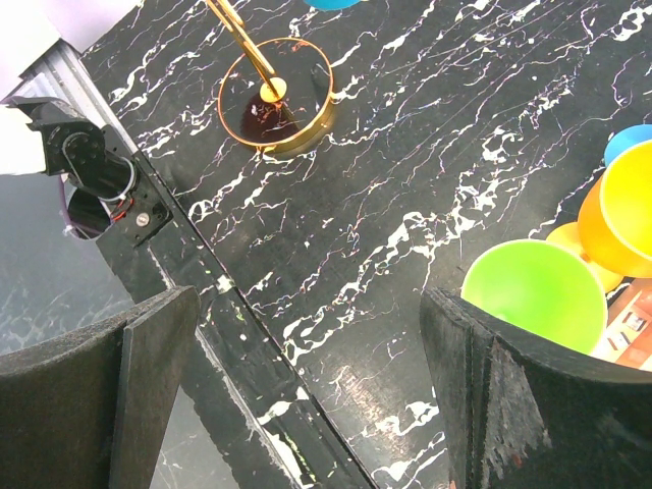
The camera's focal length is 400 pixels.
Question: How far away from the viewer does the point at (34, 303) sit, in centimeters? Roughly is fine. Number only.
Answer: 56

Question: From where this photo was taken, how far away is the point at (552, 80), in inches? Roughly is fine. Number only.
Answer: 17

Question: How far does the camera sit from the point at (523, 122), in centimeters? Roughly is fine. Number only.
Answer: 43

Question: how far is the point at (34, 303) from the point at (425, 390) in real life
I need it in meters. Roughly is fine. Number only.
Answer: 0.54

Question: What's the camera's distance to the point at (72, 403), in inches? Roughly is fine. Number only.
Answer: 3

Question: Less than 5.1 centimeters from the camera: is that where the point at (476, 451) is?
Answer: No.

